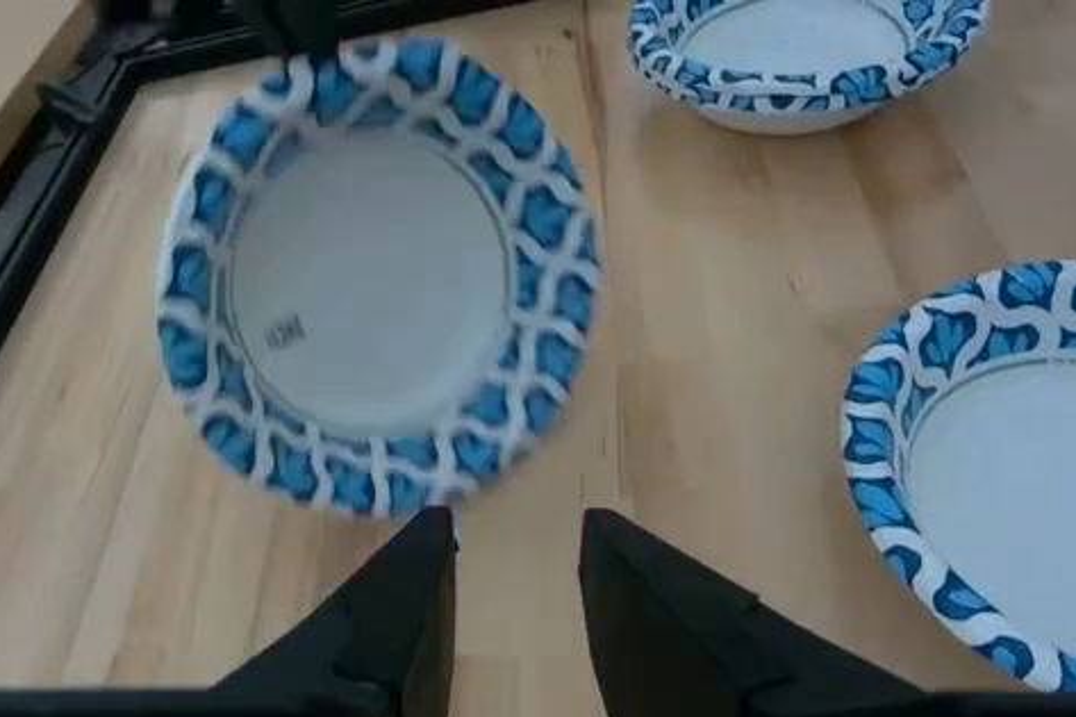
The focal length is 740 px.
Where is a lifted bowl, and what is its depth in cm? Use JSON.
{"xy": [378, 269], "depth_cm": 28.3}
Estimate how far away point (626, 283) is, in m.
0.39
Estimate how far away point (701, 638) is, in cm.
6.8
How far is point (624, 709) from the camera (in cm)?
8.7
